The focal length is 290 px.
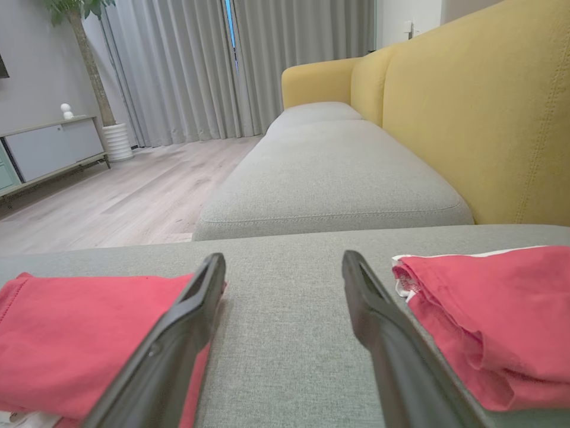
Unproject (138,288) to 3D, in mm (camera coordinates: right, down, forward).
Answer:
(-129, 65, 249)

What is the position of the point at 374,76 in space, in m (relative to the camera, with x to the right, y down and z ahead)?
(0.464, -0.714, 1.584)

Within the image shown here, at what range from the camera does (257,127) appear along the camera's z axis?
3667 mm

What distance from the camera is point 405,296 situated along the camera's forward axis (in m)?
0.251

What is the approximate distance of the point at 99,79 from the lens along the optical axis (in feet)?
9.651

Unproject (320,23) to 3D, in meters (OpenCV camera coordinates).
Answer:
(0.368, -1.995, 3.208)

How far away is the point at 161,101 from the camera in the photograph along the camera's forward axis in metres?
3.642

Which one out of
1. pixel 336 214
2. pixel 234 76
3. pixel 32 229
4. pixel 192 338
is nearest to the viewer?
pixel 192 338

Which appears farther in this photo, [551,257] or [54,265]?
[54,265]

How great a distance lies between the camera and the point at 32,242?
4.736 feet

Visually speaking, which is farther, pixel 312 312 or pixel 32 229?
pixel 32 229

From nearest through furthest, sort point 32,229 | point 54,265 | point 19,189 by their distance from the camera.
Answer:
point 54,265
point 32,229
point 19,189

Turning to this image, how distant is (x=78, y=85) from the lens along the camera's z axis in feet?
9.655

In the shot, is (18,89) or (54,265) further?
(18,89)

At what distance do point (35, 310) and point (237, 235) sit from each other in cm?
36.2

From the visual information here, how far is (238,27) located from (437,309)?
3.768 m

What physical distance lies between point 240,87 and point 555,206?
11.518 feet

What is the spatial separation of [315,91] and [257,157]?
1945 mm

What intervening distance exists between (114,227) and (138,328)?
4.888 feet

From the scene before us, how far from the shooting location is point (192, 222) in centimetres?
144.4

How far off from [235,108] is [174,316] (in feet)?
12.466

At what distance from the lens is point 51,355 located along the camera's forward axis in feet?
0.615

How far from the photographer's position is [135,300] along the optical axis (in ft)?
0.772
